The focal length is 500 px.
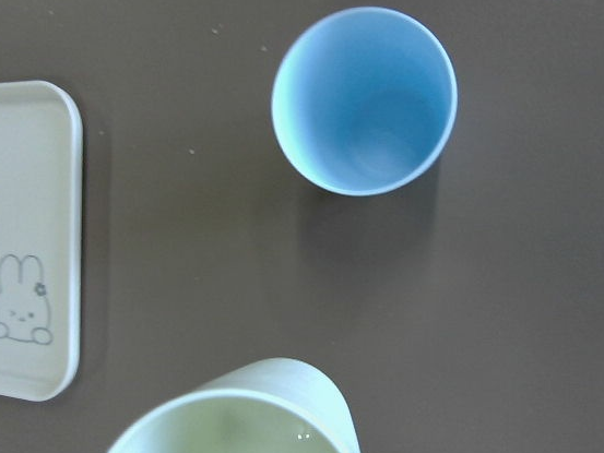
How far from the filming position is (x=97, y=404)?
35.4 cm

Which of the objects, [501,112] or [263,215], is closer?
[501,112]

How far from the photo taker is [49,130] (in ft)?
1.187

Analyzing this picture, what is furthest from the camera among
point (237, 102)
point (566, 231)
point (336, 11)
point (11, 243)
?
point (11, 243)

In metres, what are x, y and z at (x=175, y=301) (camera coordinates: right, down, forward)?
(-0.082, 0.049, 0.332)

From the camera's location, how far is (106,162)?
0.348 meters

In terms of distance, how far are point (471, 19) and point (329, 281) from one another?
16.5 centimetres

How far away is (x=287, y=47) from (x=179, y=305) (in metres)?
0.176

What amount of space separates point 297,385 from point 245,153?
0.551ft

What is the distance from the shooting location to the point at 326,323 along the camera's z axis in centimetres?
29.7

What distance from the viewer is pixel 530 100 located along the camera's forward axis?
258 mm

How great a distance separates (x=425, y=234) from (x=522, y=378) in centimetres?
9.0

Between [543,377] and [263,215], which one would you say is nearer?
[543,377]

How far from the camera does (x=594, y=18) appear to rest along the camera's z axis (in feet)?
0.810

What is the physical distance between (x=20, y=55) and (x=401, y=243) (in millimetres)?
308

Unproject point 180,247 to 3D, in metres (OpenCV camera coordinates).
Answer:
(-0.078, 0.013, 0.330)

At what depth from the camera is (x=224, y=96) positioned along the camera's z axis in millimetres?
317

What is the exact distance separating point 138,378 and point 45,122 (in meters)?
0.191

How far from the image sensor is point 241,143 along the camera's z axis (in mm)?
314

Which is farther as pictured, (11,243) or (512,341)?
(11,243)

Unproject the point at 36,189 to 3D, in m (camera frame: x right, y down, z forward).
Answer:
(-0.190, -0.027, 0.367)

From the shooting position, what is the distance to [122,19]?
341 millimetres

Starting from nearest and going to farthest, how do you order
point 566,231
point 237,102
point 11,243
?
point 566,231, point 237,102, point 11,243
